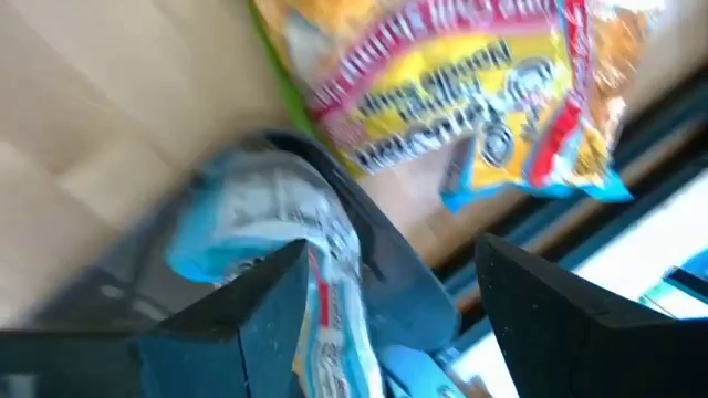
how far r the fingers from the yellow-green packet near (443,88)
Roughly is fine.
Right now, the yellow-green packet near (443,88) is 9 cm from the gripper tips.
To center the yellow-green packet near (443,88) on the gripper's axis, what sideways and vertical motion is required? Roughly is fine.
The alignment correction needed for the yellow-green packet near (443,88) in the tool frame is 3 cm to the right and 5 cm up.
